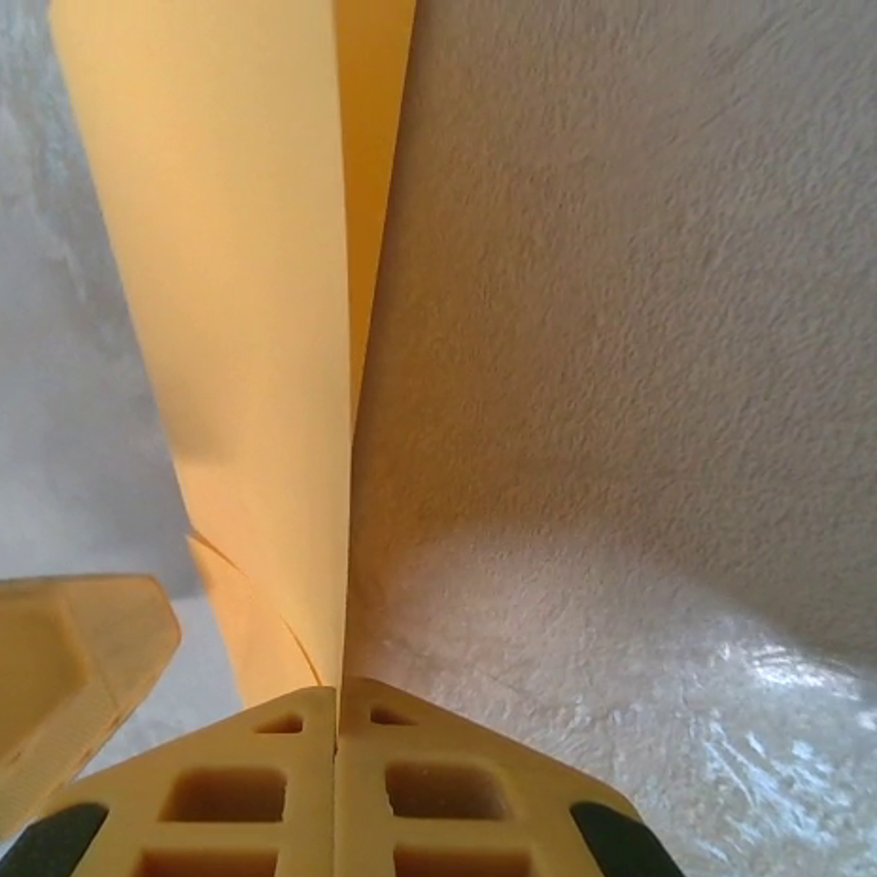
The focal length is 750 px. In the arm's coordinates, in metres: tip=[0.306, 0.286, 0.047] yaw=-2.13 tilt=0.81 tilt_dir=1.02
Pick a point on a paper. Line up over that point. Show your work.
Paper: pixel (240, 193)
Spot straight below the gripper: (503, 597)
Gap right in the image: about -0.056 m
Gap up in the image: about 0.054 m
Image right, in the arm's axes = (cos(yaw), sin(yaw)) = (cos(-2.13), sin(-2.13)) = (-0.531, -0.848)
Image up, in the arm's axes = (-sin(yaw), cos(yaw)) = (0.848, -0.531)
Move = gap right * image right + gap up * image up = -0.056 * (-0.531, -0.848) + 0.054 * (0.848, -0.531) = (0.076, 0.019) m
Goal = tip + move = (0.306, 0.286) + (0.076, 0.019) = (0.382, 0.305) m
Distance to move = sqrt(0.076^2 + 0.019^2) = 0.078 m
Lined up before moving (within 0.02 m)? 0.078 >= 0.02, so no
